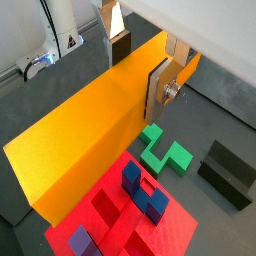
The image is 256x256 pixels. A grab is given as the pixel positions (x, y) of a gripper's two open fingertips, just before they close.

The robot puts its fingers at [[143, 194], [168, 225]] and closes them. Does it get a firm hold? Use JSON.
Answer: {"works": true}

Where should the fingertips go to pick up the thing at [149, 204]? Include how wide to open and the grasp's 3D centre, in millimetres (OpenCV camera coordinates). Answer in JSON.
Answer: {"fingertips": [[146, 196], [166, 219]], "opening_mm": 52, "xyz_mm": [65, 122, 322]}

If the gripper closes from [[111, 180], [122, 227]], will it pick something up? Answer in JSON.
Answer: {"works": false, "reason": "misses"}

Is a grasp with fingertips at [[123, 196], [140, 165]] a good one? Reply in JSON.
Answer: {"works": true}

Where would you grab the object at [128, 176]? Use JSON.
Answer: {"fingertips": [[117, 167], [146, 192]]}

